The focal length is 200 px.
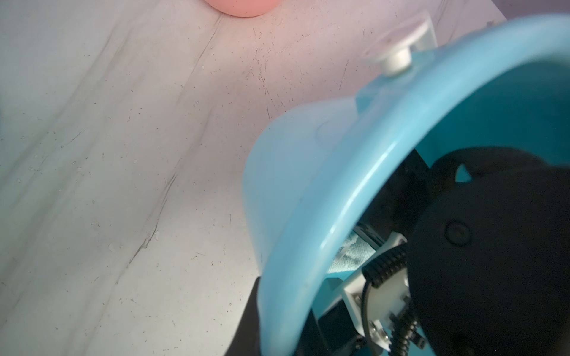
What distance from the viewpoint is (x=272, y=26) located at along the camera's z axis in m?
0.33

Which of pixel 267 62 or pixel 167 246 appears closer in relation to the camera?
pixel 167 246

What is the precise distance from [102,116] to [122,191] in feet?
0.34

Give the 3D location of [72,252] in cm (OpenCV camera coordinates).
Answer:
(-25.9, 8.9, 24.6)

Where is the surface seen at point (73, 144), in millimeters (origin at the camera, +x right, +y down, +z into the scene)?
(-277, -39, 265)

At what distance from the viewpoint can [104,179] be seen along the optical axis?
263mm

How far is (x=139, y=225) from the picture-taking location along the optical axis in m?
0.26

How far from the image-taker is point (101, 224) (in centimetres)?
25.5

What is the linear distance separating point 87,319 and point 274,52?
0.42 metres

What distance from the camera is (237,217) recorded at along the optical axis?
0.904ft

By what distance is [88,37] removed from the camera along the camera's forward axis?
0.950 feet

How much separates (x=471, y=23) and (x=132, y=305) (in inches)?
27.59

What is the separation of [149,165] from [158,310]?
175mm

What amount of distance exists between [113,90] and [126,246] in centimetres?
20.3

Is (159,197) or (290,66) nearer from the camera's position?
(159,197)

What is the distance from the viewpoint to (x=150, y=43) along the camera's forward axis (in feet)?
0.98

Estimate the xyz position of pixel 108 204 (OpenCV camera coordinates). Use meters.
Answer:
(-0.225, 0.035, 0.259)

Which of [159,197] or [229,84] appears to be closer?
[159,197]

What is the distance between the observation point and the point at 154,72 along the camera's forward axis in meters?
0.29

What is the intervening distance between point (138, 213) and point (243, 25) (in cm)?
30.6

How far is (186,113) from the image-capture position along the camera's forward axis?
28.8cm
